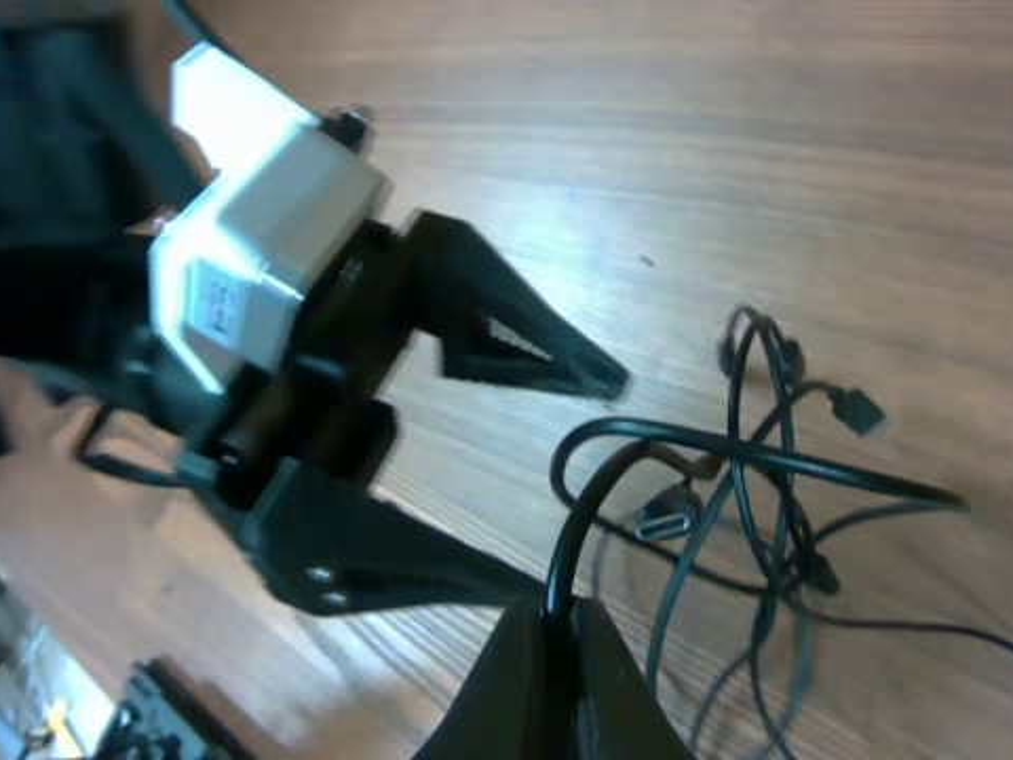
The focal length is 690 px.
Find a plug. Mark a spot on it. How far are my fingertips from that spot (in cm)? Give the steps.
Where the fingertips would meet: pixel (557, 629), depth ≈ 9.5 cm
Plug: pixel (857, 410), depth ≈ 34.4 cm
Forward = object depth - fingertip depth = 34.4 - 9.5 = 24.9 cm
Right of the fingertips ≈ 15.1 cm
Down from the fingertips ≈ -1.8 cm
Total distance = √(forward² + right² + down²) = √(24.9² + 15.1² + (-1.8)²) = 29.2 cm
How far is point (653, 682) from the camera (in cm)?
36.0
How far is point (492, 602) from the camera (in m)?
0.188
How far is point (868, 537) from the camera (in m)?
0.330
